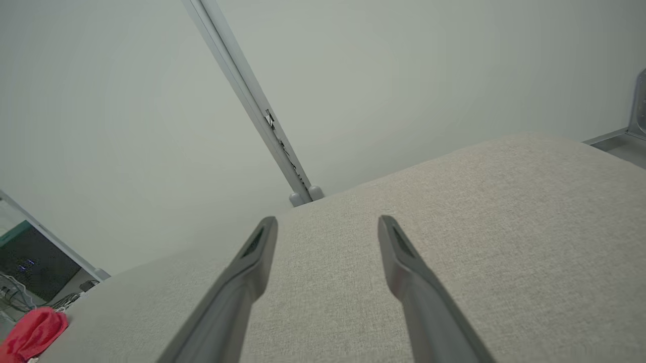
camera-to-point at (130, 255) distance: 98.4 cm.
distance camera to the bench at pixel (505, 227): 24.1 cm.
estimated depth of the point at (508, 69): 59.0 cm.
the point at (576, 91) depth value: 60.8 cm.
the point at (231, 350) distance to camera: 6.2 cm.
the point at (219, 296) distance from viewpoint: 6.8 cm.
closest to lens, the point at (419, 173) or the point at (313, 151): The point at (419, 173).
